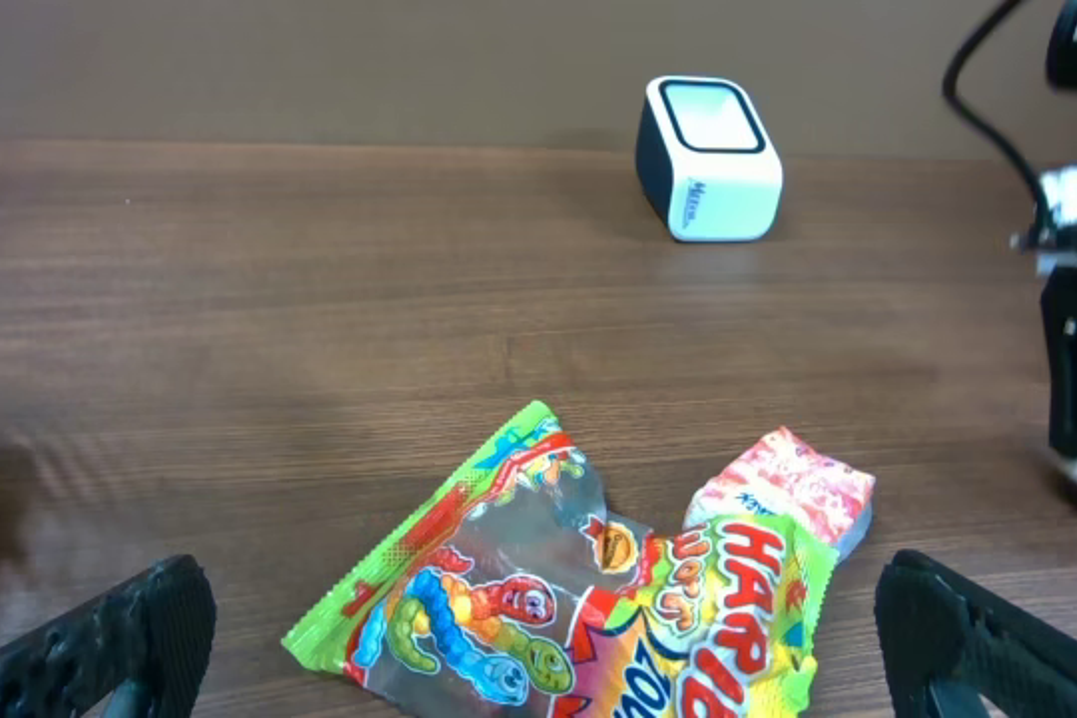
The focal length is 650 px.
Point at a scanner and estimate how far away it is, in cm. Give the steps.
Position in the image: (711, 154)
Opposite edges: (637, 159), (780, 159)
Apparent span = 780 − 637 = 143 px
Physical span ≈ 11.2 cm
Depth = focal length × physical span ÷ apparent span = 650 × 11.2 ÷ 143 = 50.9 cm
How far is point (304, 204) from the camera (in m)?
0.482
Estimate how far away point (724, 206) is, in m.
0.480
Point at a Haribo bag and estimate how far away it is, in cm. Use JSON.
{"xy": [567, 597], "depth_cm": 20.1}
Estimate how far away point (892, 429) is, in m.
0.356
